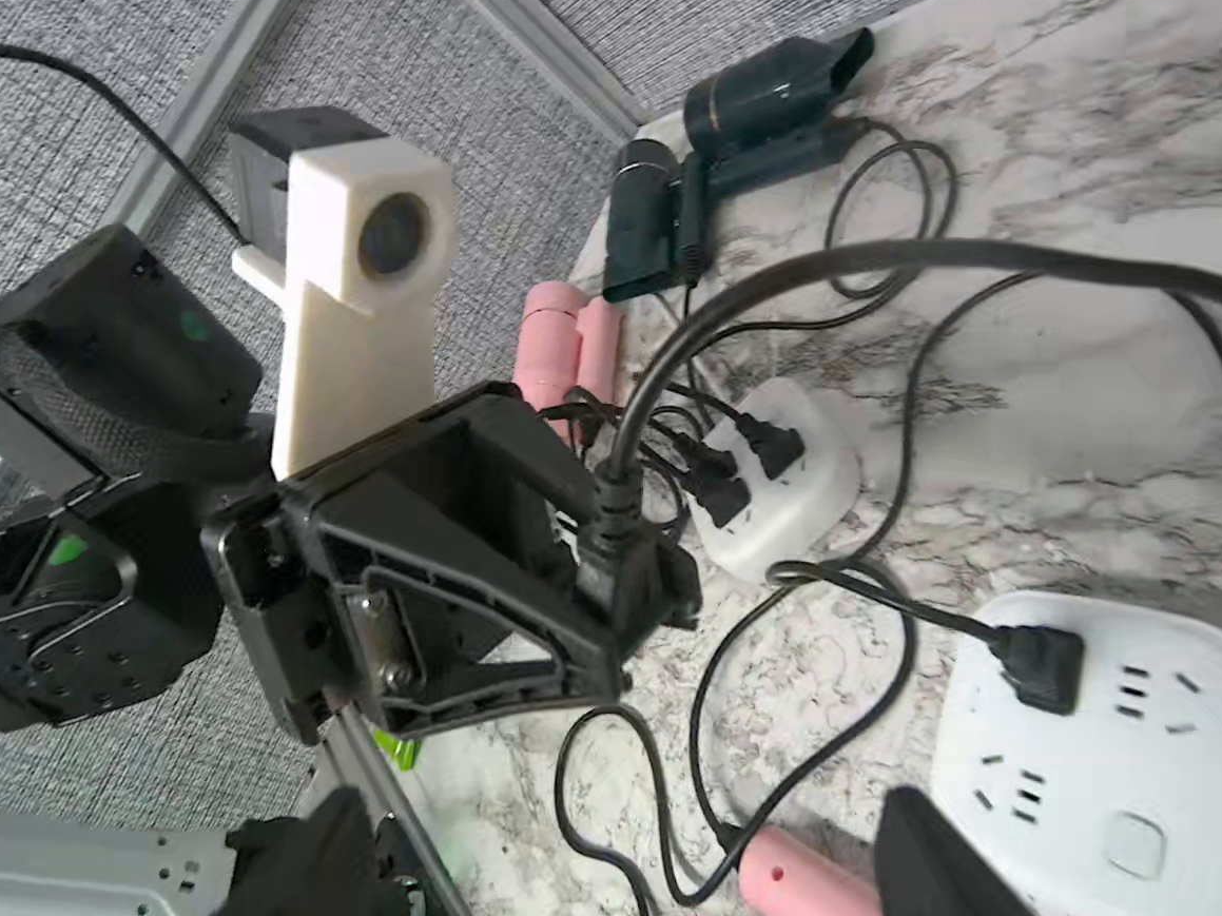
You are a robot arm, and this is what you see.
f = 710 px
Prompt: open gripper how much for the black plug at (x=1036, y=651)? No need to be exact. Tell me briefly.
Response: Just about 26 millimeters.

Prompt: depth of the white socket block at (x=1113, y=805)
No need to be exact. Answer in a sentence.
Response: The depth is 231 millimeters.

